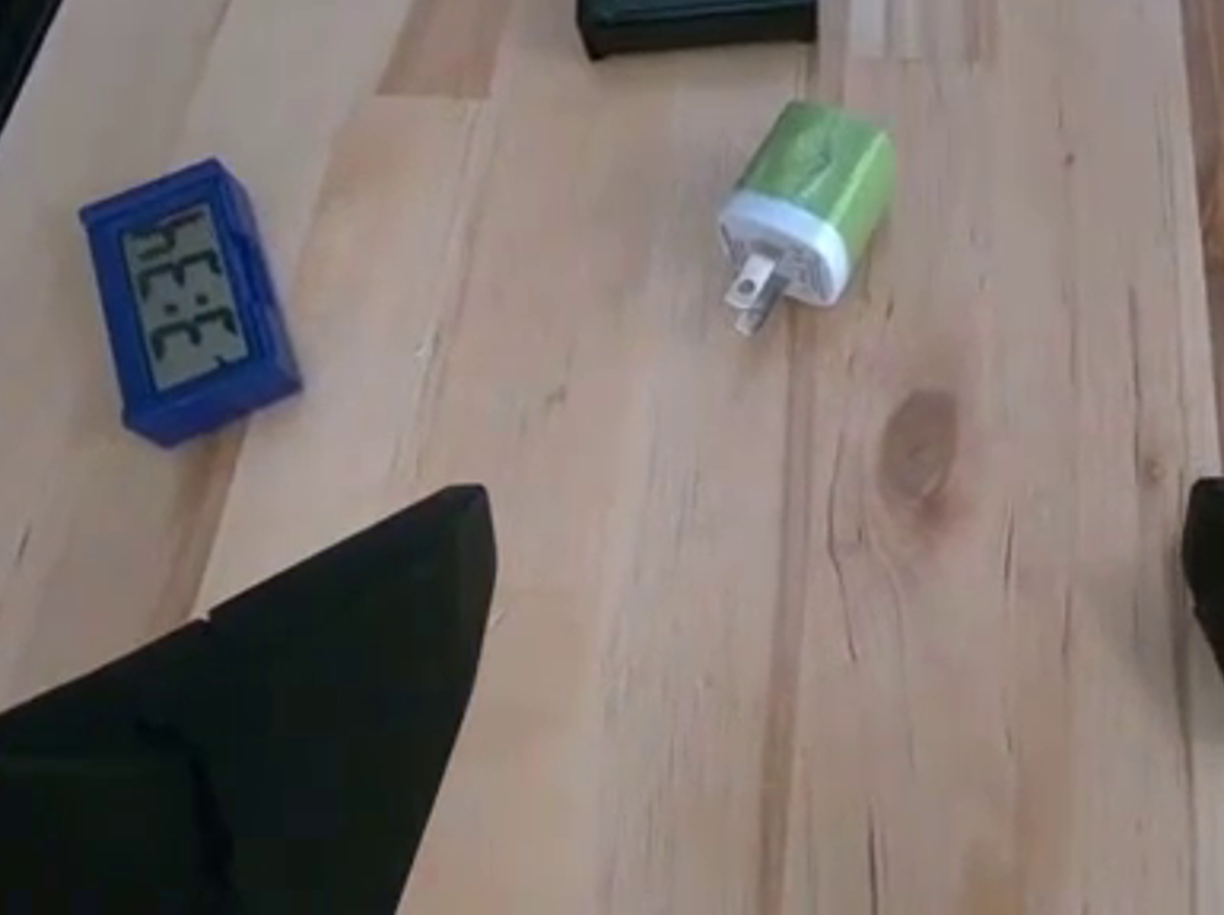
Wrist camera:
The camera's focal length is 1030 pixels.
Is the blue little clock at (189, 297) too wide to be grasped by fingers that can open only to 6 cm? No.
Moving the blue little clock at (189, 297) toward the green-and-white plug adapter at (812, 198): is that a move to the left or to the right in this view? right
Considering only width, is the green-and-white plug adapter at (812, 198) narrow enough to pass between fingers opened to 7 cm? Yes.
